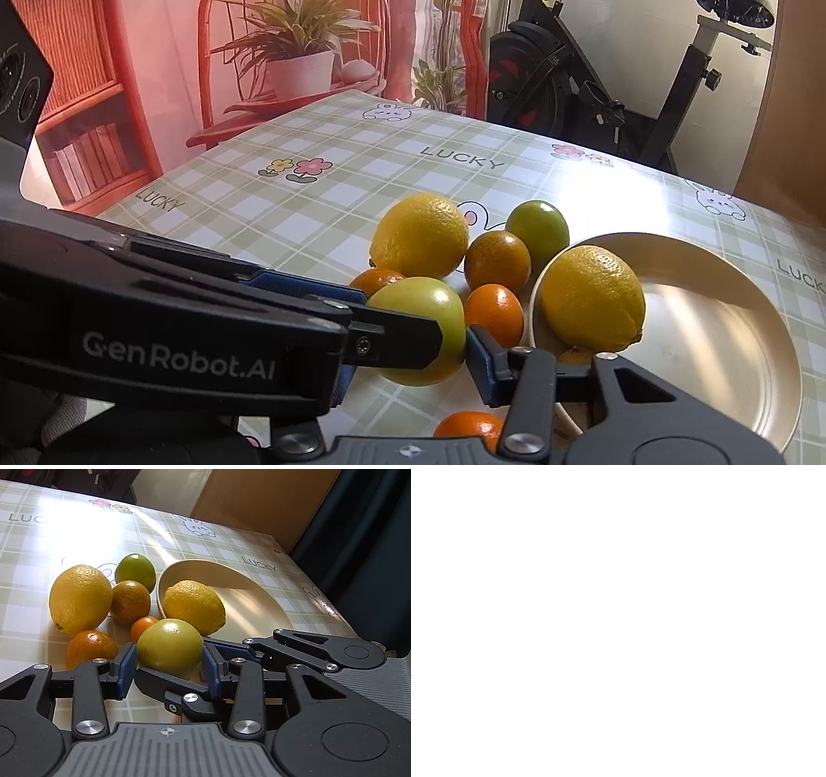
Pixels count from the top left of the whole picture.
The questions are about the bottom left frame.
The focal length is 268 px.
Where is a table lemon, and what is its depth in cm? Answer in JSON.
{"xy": [81, 598], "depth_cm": 20.0}
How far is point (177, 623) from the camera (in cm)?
15.5
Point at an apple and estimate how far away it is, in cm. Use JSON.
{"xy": [170, 646], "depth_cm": 14.2}
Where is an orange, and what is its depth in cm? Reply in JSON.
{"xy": [92, 648], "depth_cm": 17.7}
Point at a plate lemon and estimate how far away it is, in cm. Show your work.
Pixel: (195, 607)
Edges: (166, 590), (225, 621)
Size in the image = √((225 − 166)² + (621 − 590)²) = 67 px
Actual size ≈ 6.6 cm
Distance from the camera = focal length × actual size / size in the image = 268 × 6.6 / 67 = 26.4 cm
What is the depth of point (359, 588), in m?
0.497
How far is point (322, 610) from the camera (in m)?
0.465
